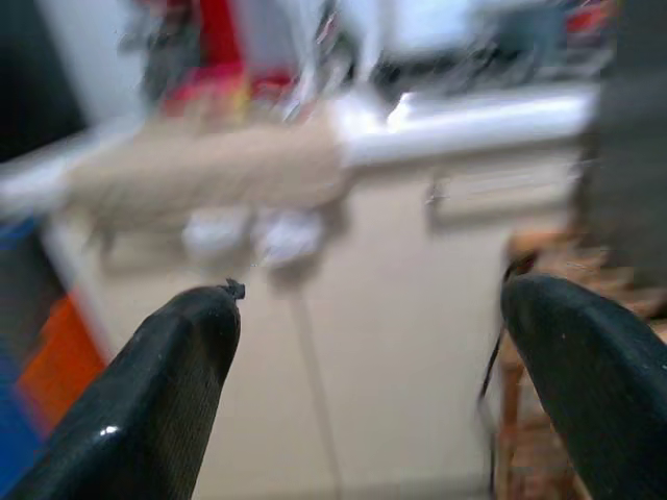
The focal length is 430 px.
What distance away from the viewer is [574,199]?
1.666ft

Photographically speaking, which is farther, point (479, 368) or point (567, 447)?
point (479, 368)

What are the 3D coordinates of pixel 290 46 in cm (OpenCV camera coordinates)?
(-9.0, -41.3, 83.6)

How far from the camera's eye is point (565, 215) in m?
0.519

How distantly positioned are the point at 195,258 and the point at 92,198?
0.133 m

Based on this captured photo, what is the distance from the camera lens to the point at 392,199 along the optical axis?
1.694 ft

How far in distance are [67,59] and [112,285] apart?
0.635 metres

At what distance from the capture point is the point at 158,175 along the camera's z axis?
462 mm

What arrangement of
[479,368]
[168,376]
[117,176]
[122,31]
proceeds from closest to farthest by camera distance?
[168,376], [117,176], [479,368], [122,31]

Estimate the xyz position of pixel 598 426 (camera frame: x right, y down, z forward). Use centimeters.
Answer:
(4.4, 2.9, 7.1)

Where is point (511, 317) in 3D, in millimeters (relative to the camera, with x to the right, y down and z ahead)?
(41, 15, 99)

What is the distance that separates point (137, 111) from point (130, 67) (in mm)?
94

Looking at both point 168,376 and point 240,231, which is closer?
point 168,376

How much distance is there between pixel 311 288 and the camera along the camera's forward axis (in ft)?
1.878

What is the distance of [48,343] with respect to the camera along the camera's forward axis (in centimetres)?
57.6

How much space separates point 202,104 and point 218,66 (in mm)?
273

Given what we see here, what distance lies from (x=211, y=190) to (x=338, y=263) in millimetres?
186

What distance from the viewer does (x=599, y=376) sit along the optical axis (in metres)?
0.070

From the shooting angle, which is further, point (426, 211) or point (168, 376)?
point (426, 211)

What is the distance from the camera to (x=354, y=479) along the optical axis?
775 millimetres

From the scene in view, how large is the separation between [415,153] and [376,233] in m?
0.111

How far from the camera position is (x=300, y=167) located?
47.0 centimetres

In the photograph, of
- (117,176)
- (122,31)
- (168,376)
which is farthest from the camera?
(122,31)
